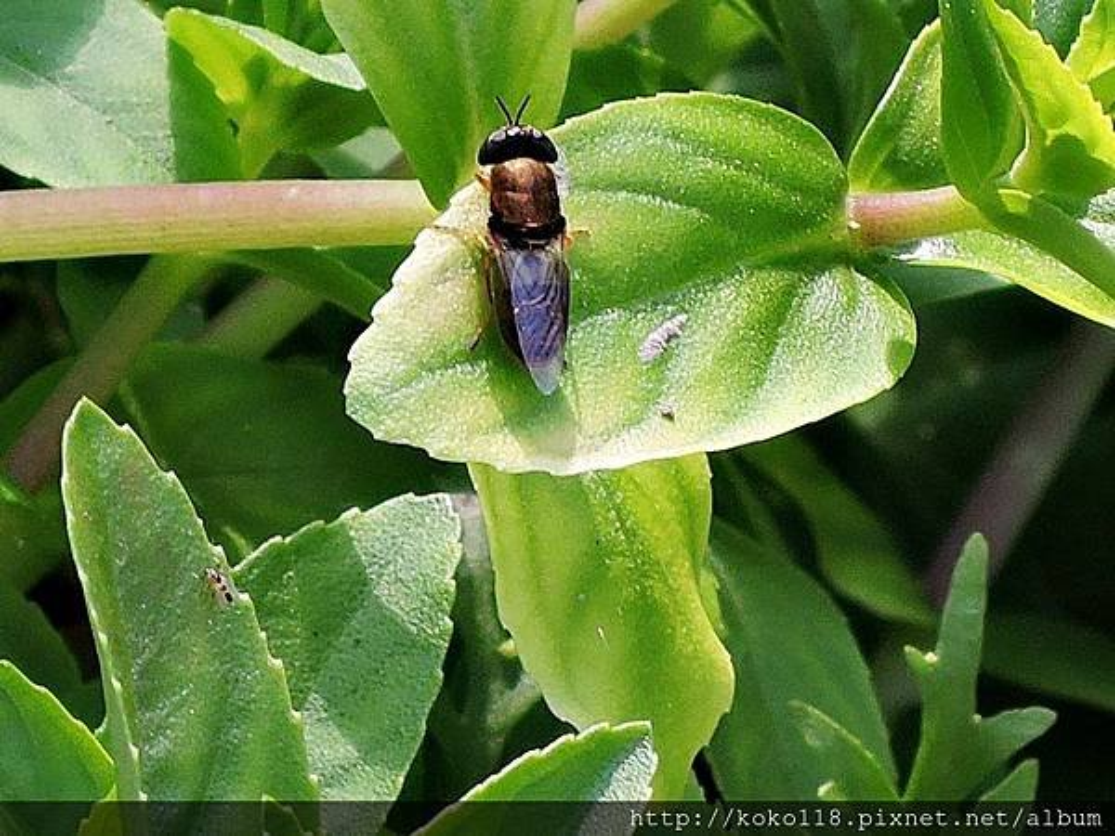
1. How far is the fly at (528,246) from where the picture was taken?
3.4 in
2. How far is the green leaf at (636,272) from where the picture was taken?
3.5 in
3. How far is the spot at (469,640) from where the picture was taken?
4.0 in
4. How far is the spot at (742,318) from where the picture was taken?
3.5 in
